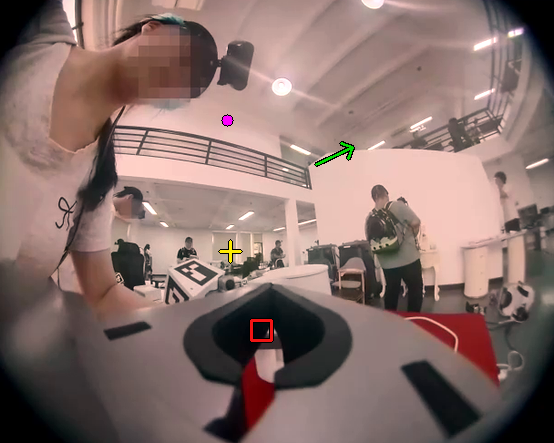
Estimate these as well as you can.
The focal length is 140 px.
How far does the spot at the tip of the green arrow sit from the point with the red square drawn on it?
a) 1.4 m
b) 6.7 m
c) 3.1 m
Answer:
b
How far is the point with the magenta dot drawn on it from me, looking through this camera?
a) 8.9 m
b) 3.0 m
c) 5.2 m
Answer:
b
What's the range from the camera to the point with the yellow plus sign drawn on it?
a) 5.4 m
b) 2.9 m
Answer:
a
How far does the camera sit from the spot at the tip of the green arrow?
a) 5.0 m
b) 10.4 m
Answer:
a
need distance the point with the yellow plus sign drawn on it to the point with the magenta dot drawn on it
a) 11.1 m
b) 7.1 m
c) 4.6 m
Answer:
c
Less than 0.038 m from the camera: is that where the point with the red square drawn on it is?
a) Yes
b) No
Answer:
b
